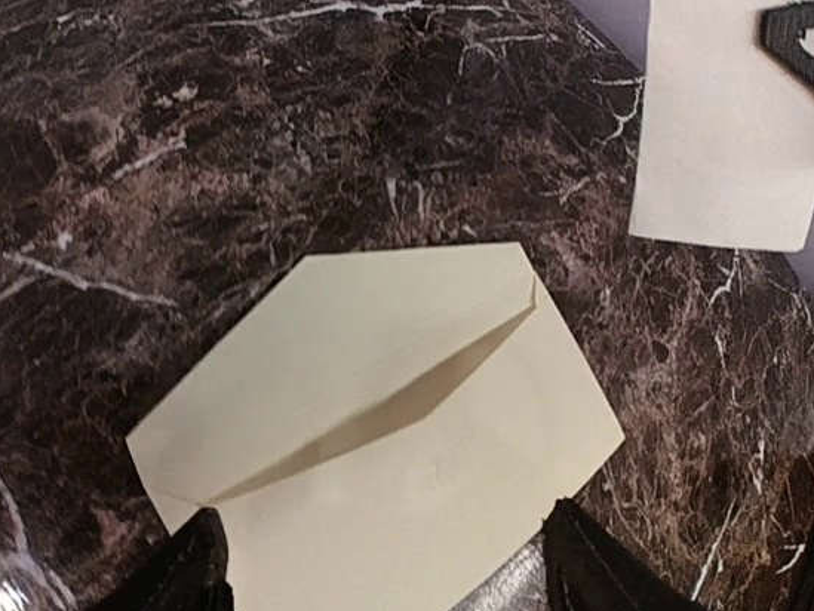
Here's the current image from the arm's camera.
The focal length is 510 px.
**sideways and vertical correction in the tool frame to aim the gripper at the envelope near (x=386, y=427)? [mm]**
1 right and 63 down

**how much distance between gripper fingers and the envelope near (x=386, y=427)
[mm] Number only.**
119

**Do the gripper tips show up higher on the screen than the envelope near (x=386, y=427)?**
no

